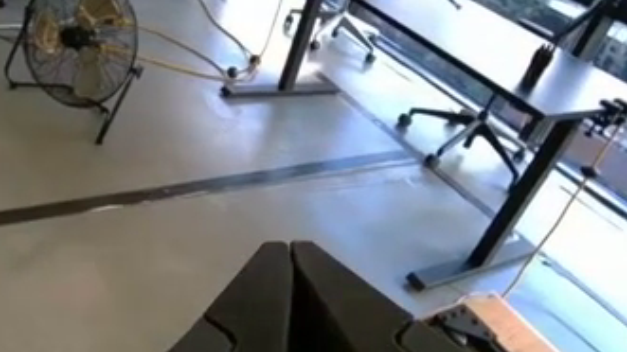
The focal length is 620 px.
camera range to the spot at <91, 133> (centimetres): 246.0
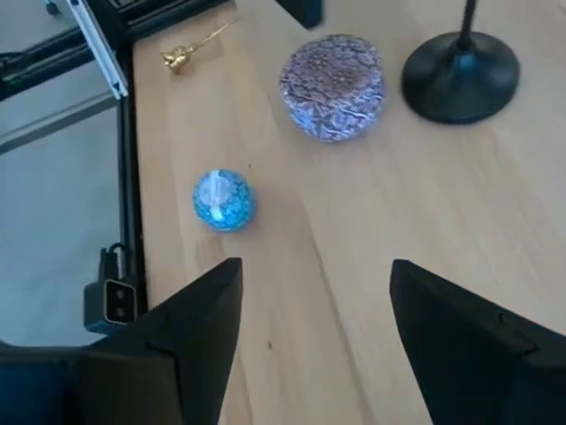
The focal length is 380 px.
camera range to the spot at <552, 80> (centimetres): 22.3
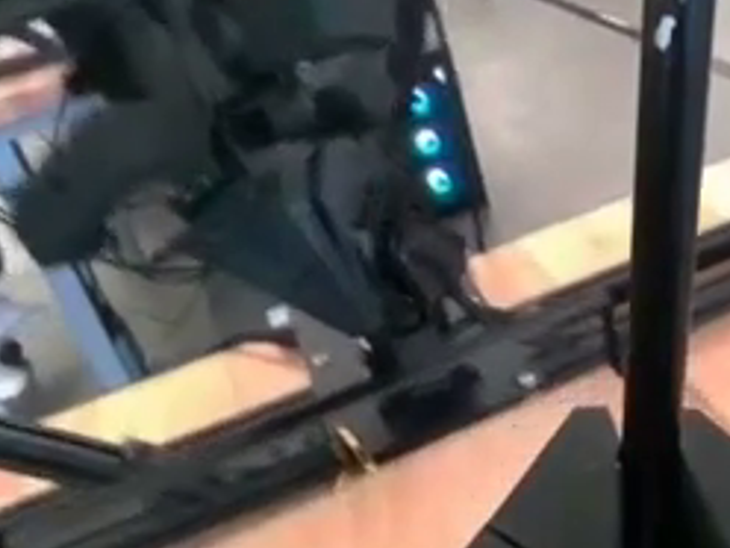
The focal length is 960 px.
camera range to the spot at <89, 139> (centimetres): 35.6
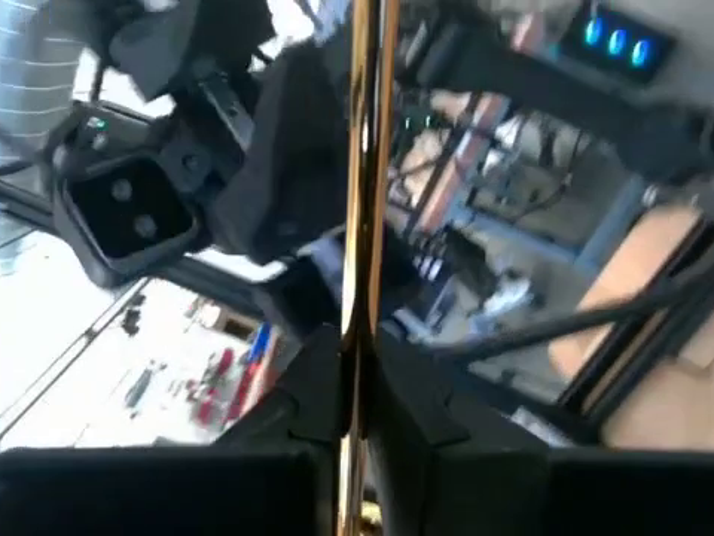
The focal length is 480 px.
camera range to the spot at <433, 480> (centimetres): 6.2
